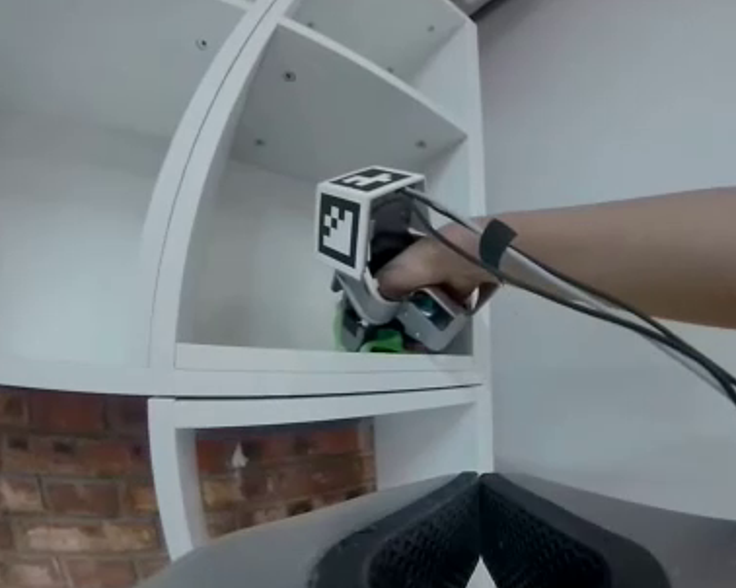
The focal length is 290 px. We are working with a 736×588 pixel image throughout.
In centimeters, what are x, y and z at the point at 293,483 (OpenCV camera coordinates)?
(-14.3, 30.7, 45.5)

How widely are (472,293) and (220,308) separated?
33.4 centimetres

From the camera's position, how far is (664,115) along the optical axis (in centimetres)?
35.2

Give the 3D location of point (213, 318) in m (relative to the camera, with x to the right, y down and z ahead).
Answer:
(-0.208, 0.029, 0.402)

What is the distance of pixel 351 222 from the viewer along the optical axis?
233 mm

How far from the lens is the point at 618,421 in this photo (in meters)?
0.36

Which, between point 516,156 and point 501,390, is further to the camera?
point 516,156

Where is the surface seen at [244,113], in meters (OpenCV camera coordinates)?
(-0.167, -0.224, 0.363)

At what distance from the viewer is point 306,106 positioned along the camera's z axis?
13.79 inches

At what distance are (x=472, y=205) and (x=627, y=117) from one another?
49.4 cm

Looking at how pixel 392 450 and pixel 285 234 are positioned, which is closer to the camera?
pixel 392 450

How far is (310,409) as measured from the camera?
20.6 centimetres

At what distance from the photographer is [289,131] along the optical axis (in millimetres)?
395

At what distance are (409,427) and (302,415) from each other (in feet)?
0.73

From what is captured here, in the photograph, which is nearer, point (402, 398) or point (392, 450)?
point (402, 398)

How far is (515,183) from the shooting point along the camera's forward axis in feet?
2.21

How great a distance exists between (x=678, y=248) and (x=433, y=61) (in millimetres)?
586

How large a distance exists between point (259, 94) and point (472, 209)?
28.9cm

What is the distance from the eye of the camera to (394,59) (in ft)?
1.81

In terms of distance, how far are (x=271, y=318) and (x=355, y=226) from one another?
26.1 centimetres

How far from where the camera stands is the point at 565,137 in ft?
1.83
